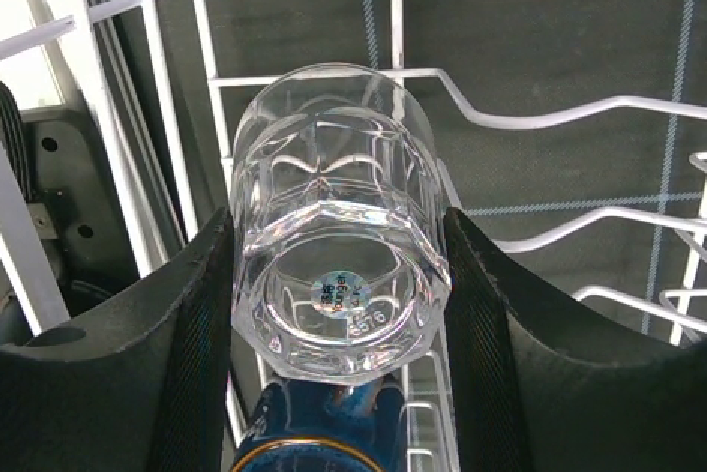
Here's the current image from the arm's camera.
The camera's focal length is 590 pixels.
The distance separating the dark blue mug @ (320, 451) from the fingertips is 8.8 centimetres.
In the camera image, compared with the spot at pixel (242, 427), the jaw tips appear higher.
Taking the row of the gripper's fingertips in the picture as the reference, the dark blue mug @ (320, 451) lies below it.
